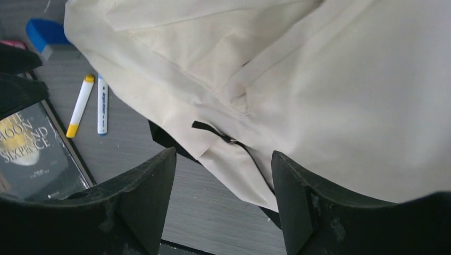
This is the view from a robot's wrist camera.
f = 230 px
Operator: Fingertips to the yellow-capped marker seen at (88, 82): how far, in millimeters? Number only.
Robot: 274
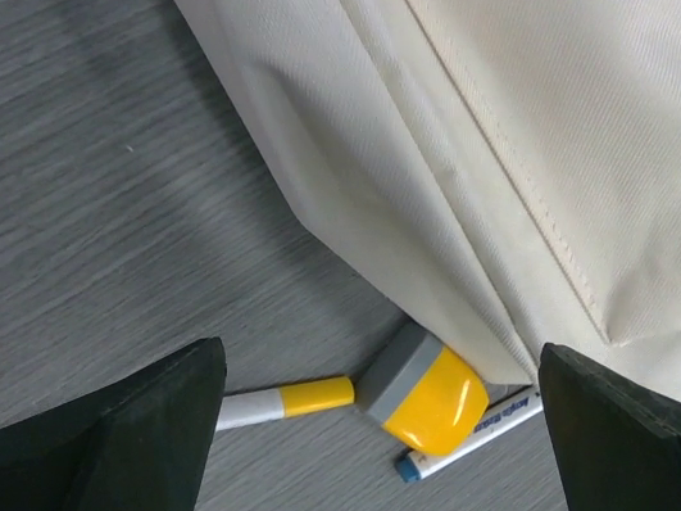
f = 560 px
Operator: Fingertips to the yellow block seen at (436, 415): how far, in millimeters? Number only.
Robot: 98
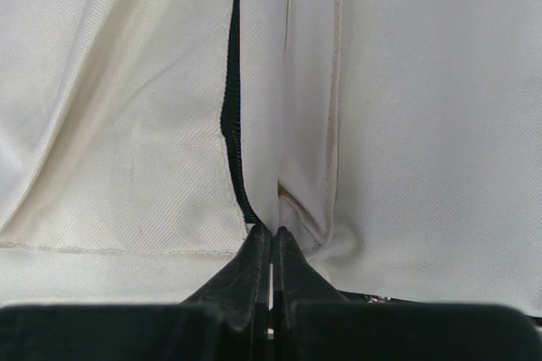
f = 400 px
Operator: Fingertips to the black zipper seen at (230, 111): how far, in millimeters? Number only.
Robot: 55
